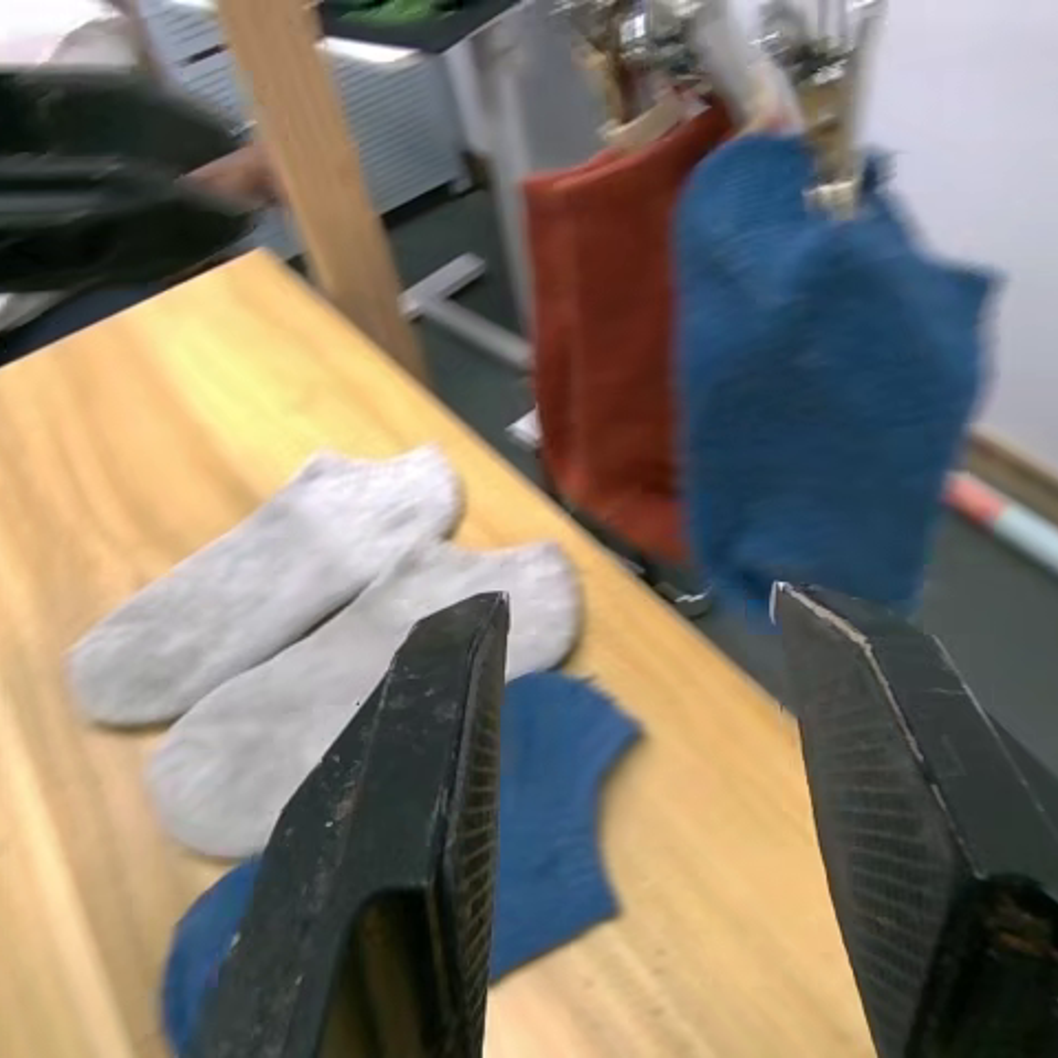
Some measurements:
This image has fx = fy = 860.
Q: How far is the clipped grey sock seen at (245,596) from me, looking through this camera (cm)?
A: roughly 38.3cm
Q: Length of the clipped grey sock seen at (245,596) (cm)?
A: roughly 19.2cm
